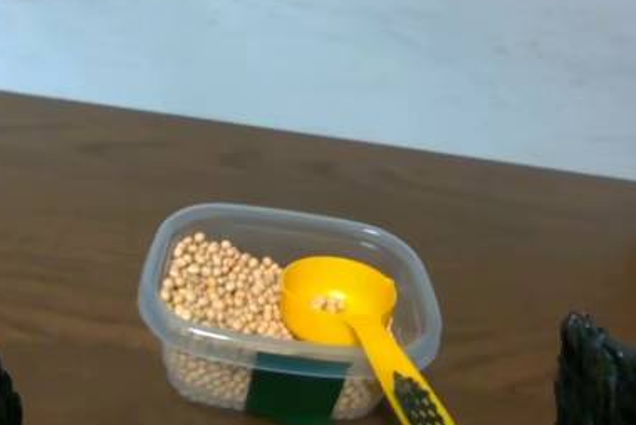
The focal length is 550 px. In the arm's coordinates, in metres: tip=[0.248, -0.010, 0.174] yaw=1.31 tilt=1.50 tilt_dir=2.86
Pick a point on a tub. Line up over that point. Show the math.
Tub: pixel (224, 348)
Going straight down, the gripper lands: below the image
Offset right in the image ≈ -0.002 m
Offset up in the image ≈ 0.121 m
Image right, in the arm's axes = (cos(yaw), sin(yaw)) = (cos(1.31), sin(1.31)) = (0.258, 0.966)
Image up, in the arm's axes = (-sin(yaw), cos(yaw)) = (-0.966, 0.258)
Move = offset right × image right + offset up × image up = -0.002 × (0.258, 0.966) + 0.121 × (-0.966, 0.258) = (-0.117, 0.029) m
Goal = tip + move = (0.248, -0.010) + (-0.117, 0.029) = (0.131, 0.019) m
Distance to move = √((-0.117)² + 0.029²) = 0.121 m
Lined up before the move (within 0.02 m)? 0.121 ≥ 0.02, so no
